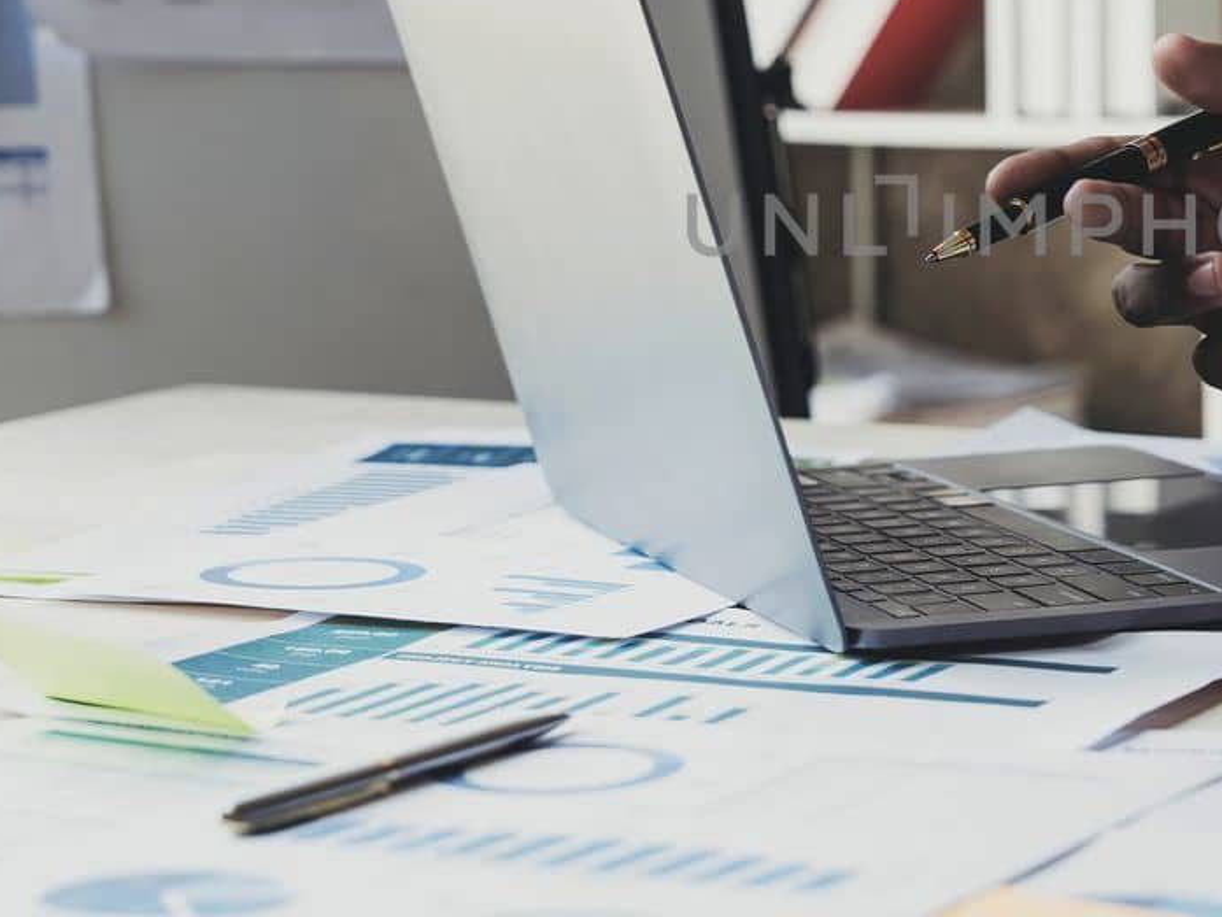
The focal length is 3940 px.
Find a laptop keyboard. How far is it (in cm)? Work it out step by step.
Position in the image: (958, 551)
Opposite edges: (807, 511), (1210, 590)
Span in pixels = sqrt((1210 - 807)^2 + (590 - 511)^2) = 411 px
True span ≈ 12.2 cm
Distance = focal length * true span / span in pixels = 3940 * 12.2 / 411 = 117.0 cm
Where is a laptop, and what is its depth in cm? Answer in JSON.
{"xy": [709, 405], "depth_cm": 107.1}
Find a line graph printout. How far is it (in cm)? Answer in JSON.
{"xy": [733, 677], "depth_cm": 106.0}
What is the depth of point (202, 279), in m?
1.800
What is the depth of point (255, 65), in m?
1.781
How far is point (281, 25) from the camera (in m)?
1.779
